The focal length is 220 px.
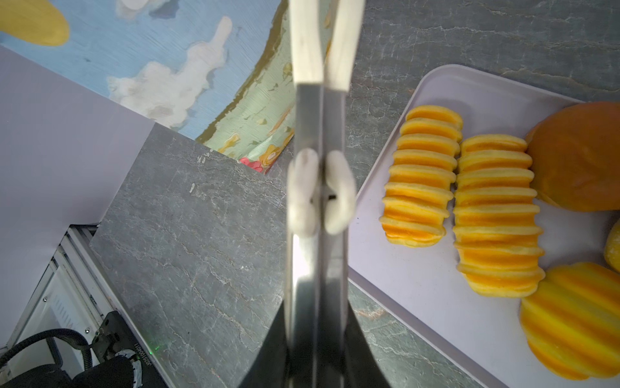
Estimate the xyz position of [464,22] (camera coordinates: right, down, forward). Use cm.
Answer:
(19.1, -19.4, 27.3)

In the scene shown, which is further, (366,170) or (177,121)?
(366,170)

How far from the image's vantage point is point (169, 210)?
15.22 inches

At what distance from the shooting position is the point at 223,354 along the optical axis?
30.9 cm

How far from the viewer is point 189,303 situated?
0.342 meters

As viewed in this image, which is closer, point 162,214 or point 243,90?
point 243,90

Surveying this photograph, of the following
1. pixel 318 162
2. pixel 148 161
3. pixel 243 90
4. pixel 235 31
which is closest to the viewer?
pixel 318 162

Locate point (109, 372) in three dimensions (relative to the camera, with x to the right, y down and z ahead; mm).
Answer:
(-282, 239, 299)

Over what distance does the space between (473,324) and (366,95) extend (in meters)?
0.276

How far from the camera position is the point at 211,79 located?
0.186m

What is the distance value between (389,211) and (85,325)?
1.888 feet

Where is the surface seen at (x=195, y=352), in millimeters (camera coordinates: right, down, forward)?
(-176, 232, 324)

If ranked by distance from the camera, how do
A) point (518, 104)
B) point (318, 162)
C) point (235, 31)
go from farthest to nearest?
point (518, 104)
point (235, 31)
point (318, 162)

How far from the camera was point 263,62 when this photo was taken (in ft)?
0.681

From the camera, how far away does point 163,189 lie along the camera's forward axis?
0.400 m

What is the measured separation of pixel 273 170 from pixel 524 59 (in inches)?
13.03

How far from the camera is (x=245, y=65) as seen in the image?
0.650ft

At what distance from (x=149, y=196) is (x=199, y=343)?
0.259m

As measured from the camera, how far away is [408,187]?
22.4 cm

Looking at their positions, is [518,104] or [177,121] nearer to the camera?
[177,121]

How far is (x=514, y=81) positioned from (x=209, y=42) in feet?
0.998

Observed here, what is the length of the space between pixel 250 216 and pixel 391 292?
215 mm

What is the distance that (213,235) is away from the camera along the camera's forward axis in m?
0.347
